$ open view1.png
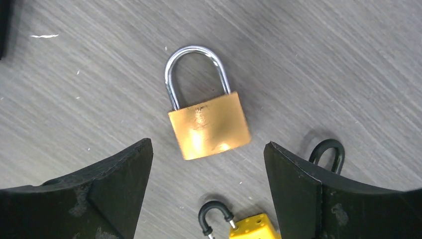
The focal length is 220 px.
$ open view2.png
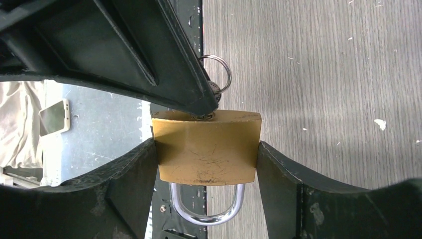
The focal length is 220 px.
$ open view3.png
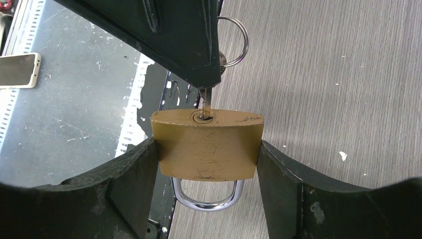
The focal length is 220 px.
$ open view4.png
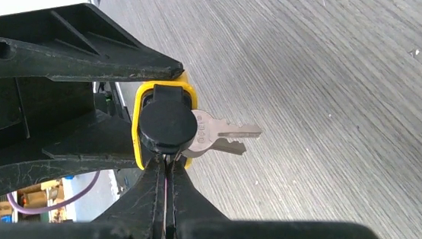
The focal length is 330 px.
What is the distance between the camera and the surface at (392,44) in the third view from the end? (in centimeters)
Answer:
18.3
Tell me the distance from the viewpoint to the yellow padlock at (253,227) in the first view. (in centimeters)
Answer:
22.1
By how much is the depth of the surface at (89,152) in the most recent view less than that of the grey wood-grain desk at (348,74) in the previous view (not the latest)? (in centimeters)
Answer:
7.2
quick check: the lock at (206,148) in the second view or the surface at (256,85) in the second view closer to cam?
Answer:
lock at (206,148) in the second view
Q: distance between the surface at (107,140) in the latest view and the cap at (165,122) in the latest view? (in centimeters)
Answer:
7.9
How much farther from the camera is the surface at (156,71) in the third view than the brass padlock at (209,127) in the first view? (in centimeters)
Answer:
15.9
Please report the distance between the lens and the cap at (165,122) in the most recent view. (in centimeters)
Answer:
12.3
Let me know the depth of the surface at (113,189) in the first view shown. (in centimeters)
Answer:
9.0
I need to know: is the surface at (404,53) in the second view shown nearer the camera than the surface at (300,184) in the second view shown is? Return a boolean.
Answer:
false
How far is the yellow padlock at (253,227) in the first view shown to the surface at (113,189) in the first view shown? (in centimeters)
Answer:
17.6
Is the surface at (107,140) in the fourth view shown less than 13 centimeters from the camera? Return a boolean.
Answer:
false
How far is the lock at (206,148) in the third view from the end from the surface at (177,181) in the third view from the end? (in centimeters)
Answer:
3.6
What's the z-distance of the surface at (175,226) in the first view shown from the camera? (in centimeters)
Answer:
24.7
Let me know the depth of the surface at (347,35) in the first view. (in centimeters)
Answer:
18.8
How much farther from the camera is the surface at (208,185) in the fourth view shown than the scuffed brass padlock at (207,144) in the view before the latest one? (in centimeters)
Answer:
17.3
